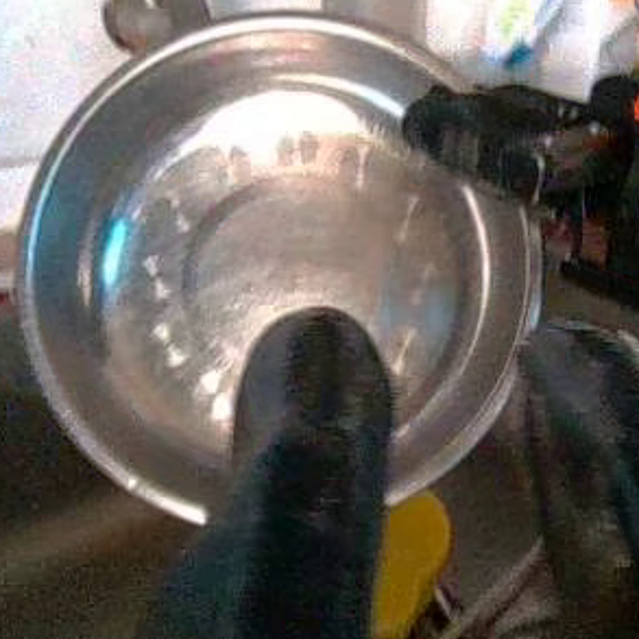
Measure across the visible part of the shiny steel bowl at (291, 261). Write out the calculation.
Physical span: about 14.5 cm
Endpoints: (20, 289), (535, 237)
Span in the image = sqrt((535 - 20)^2 + (289 - 237)^2) = 518 px
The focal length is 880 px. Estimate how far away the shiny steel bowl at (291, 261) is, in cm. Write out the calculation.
Depth = focal length * physical span / span in the image = 880 * 14.5 / 518 = 24.6 cm
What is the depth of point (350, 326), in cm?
10.6
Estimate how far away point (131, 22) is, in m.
0.472
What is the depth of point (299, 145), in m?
0.261
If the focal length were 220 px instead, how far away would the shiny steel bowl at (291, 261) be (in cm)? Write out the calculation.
Depth = focal length * physical span / span in the image = 220 * 14.5 / 518 = 6.2 cm
